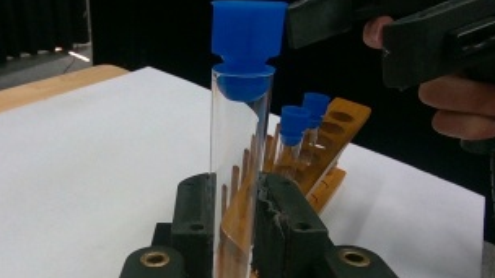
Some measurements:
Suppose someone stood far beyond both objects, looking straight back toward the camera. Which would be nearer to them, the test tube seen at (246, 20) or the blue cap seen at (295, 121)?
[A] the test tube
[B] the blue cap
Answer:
B
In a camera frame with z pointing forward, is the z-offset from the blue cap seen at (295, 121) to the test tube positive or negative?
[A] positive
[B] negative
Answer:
B
